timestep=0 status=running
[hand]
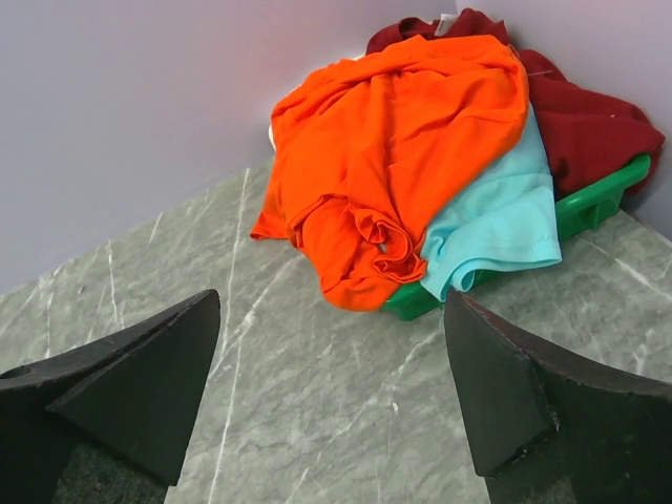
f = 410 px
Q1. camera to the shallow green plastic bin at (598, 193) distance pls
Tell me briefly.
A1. Looks like 32.1 cm.

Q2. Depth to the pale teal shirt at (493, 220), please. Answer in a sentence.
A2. I'd estimate 30.9 cm.

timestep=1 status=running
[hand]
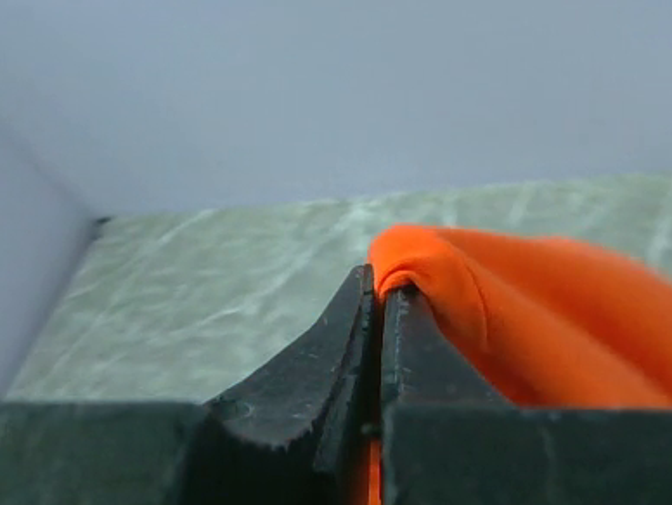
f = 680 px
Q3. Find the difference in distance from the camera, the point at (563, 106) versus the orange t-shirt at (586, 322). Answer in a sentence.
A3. The point at (563, 106) is farther by 46.8 cm.

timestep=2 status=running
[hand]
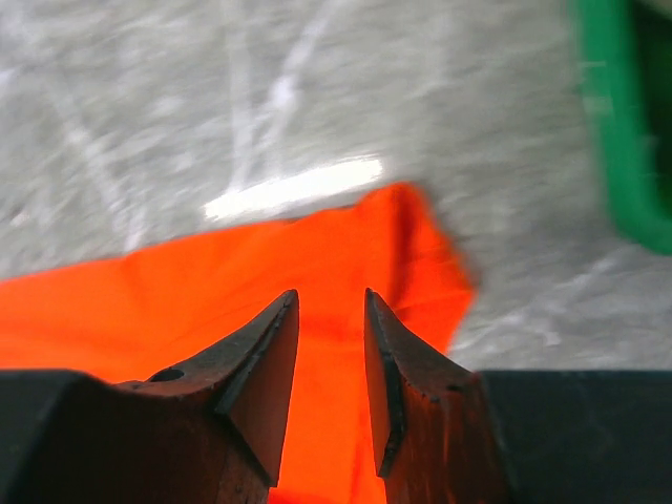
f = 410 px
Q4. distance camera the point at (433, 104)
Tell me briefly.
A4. About 19.8 cm.

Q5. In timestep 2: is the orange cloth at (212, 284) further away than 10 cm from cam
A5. Yes.

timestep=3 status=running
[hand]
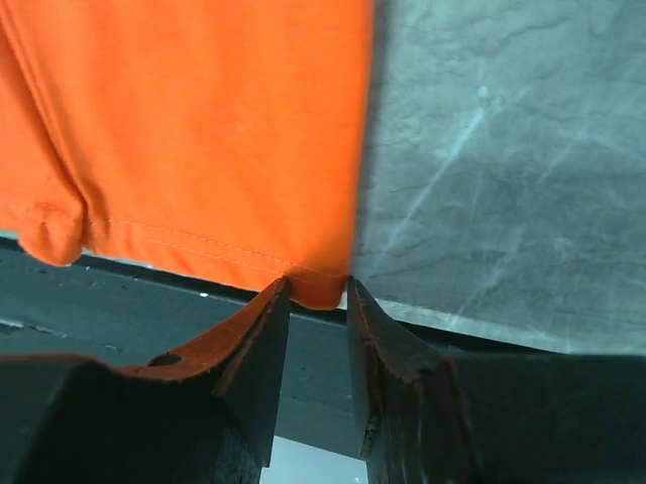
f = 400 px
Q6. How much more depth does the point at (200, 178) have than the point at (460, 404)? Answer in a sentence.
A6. The point at (200, 178) is 10.2 cm farther back.

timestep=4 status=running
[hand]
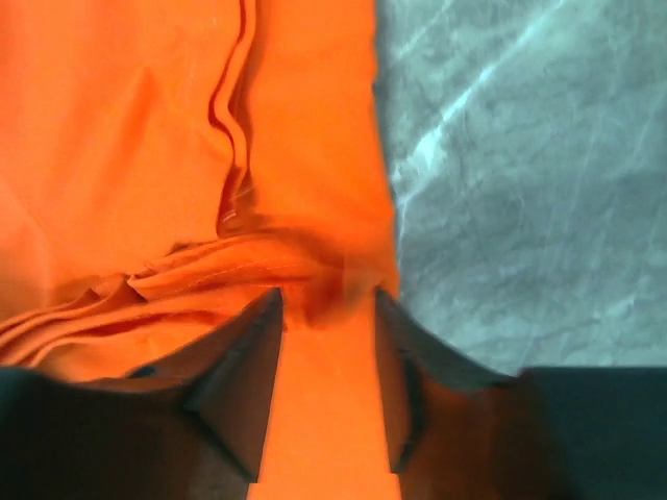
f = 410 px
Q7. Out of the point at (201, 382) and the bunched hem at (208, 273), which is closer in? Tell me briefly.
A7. Should be the point at (201, 382).

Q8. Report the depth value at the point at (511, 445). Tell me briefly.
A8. Approximately 3.5 cm.

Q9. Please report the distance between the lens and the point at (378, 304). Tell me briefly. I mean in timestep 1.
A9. 12.2 cm.

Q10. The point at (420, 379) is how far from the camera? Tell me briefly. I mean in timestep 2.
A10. Somewhere near 7.4 cm.

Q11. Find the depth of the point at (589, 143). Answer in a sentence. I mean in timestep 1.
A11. I'd estimate 63.9 cm.

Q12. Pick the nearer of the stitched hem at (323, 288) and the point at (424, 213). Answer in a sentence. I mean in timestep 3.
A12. The point at (424, 213) is the nearer one.

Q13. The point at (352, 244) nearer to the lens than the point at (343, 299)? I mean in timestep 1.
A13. No.

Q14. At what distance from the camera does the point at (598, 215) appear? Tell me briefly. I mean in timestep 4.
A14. 16.4 cm, roughly.

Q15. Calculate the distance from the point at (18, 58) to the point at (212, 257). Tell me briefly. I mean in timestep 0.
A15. Somewhere around 30.5 cm.

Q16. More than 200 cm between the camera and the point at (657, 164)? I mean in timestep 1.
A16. No.

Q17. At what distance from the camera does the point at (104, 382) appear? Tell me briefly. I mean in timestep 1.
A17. Depth: 82.6 cm.

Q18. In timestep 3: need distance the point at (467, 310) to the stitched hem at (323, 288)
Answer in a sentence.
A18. I'd say 5.3 cm.

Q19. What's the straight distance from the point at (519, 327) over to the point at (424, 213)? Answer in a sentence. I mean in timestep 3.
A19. My estimate is 5.8 cm.

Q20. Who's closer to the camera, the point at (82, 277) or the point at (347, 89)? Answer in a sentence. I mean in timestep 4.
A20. The nearer one is the point at (347, 89).

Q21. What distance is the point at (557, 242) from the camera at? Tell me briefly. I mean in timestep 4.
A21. Close to 16.9 cm.

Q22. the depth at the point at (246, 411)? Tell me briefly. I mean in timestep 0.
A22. 37.1 cm.

